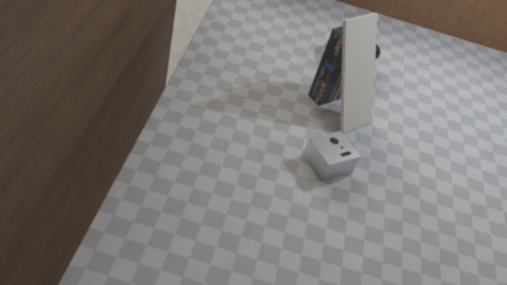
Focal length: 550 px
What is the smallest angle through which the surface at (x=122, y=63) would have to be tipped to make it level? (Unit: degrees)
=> 90
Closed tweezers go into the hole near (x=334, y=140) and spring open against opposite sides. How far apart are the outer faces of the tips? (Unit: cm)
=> 2
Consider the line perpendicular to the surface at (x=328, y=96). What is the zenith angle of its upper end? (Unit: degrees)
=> 90
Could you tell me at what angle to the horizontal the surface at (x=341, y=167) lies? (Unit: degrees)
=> 90
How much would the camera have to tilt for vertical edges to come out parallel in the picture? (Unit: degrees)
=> 44
